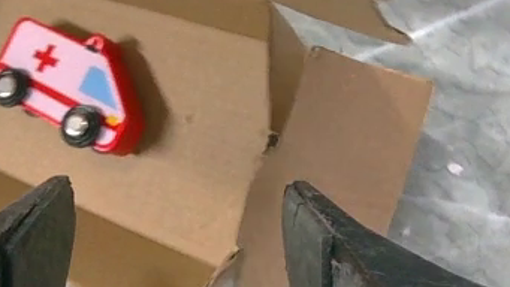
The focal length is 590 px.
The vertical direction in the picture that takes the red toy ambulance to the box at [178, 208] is down.
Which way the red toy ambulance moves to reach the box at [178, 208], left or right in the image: right.
